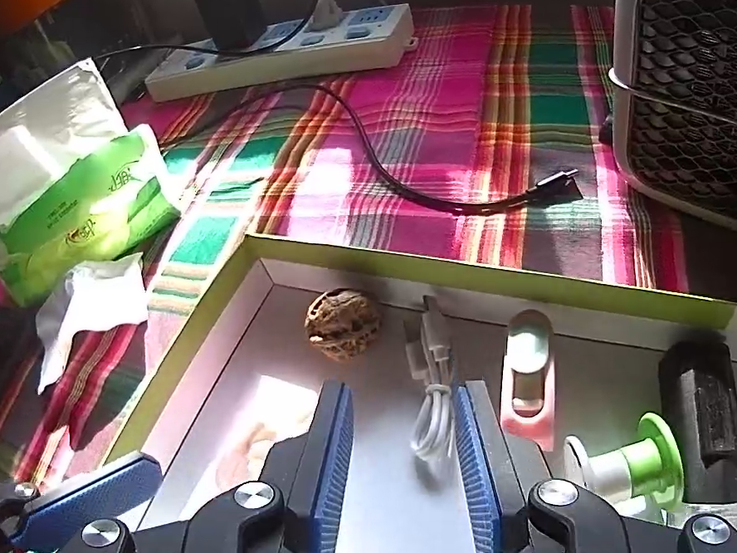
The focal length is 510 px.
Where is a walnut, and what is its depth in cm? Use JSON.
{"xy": [344, 315], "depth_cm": 19.0}
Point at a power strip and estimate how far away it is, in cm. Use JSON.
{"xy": [372, 38], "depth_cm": 35.6}
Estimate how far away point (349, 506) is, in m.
0.167
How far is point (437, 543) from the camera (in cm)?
15.2
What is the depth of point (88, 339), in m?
0.253
